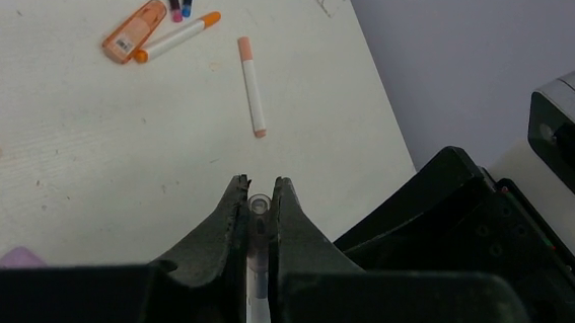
the orange highlighter seen at <131, 34> or the orange cap seen at <212, 17> nearer camera - the orange highlighter
the orange cap seen at <212, 17> distance from the orange highlighter seen at <131, 34> - 11 cm
